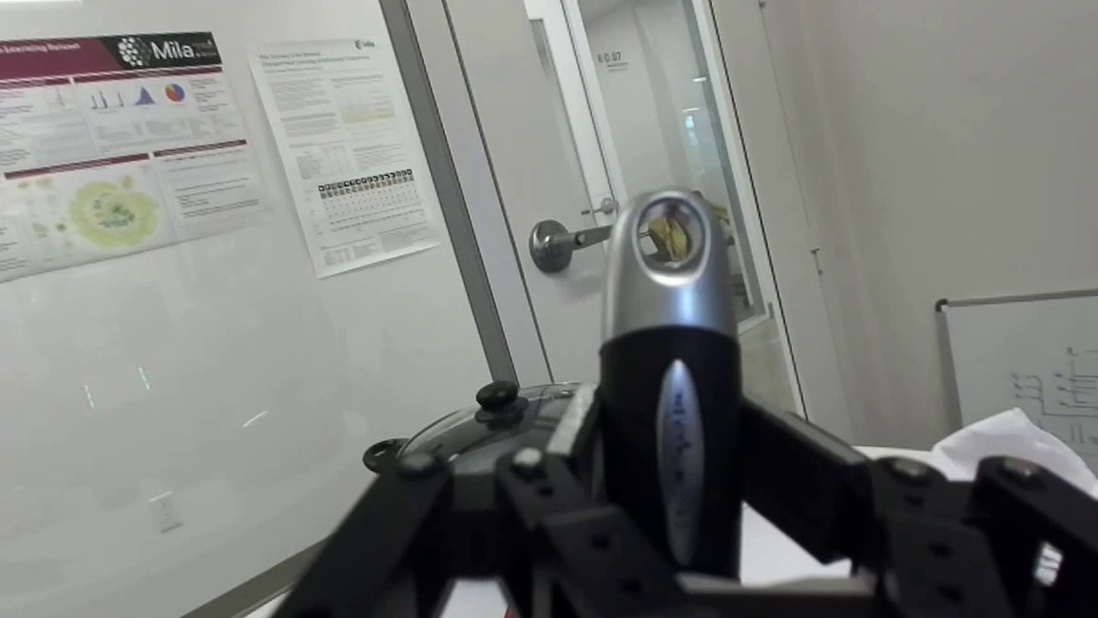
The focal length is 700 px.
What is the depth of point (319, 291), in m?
1.691
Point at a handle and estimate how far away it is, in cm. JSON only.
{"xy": [553, 243], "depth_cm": 123.1}
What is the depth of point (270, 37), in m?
1.642
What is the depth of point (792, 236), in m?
1.883
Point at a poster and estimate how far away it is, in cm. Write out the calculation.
Location: (329, 84)
Edges: (316, 41), (382, 260)
Span in the image = sqrt((382 - 316)^2 + (260 - 41)^2) = 229 px
Actual span: about 54.6 cm
Depth = focal length * actual span / span in the image = 700 * 54.6 / 229 = 166.9 cm
